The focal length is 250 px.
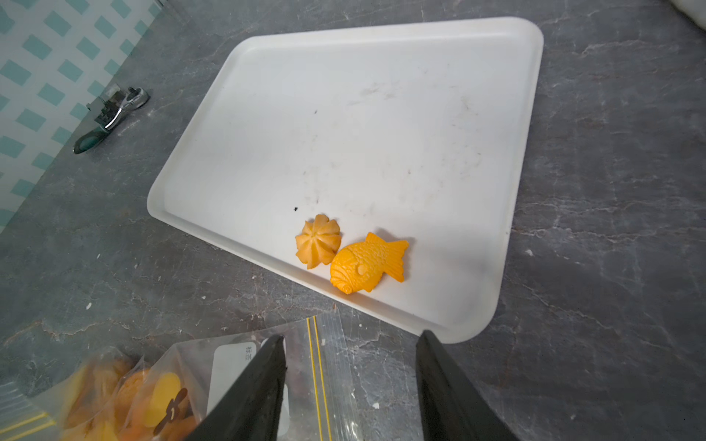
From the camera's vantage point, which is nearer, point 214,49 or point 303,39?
point 303,39

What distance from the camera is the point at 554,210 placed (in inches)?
6.91

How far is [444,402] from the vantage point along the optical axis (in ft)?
0.240

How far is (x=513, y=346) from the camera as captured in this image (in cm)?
15.6

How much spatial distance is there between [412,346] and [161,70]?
0.587 metres

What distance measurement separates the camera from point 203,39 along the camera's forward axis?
1.459 ft

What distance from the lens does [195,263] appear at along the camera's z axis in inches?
10.37

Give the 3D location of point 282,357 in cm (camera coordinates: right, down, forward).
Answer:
(-2.6, 5.5, 10.1)

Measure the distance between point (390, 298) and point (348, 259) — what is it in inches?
1.64

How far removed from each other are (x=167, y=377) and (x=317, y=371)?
10.4 centimetres

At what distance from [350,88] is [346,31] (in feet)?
0.270

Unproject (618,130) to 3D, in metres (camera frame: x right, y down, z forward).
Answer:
(0.199, -0.056, 0.180)

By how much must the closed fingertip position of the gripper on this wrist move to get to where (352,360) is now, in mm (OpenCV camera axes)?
(3, 51, 87)

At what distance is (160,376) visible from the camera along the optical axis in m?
0.177

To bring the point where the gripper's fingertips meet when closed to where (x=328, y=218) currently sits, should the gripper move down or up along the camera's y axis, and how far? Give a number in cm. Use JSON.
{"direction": "up", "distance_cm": 4.7}

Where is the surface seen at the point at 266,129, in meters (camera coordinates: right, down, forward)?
(-0.097, -0.094, 0.298)

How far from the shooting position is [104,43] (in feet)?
1.820

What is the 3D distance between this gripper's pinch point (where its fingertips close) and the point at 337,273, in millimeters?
96

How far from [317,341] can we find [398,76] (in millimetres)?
250

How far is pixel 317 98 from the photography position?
290mm

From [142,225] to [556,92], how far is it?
0.461 m

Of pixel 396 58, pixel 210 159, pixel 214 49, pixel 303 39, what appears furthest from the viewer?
pixel 214 49

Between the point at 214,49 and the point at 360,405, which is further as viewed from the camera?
the point at 214,49

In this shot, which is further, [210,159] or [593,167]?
[210,159]

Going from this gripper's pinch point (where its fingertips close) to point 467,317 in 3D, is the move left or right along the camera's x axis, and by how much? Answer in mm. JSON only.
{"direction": "right", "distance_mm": 80}

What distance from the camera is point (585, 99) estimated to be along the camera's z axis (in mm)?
196

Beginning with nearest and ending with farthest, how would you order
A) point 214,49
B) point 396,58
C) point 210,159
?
point 396,58 → point 210,159 → point 214,49
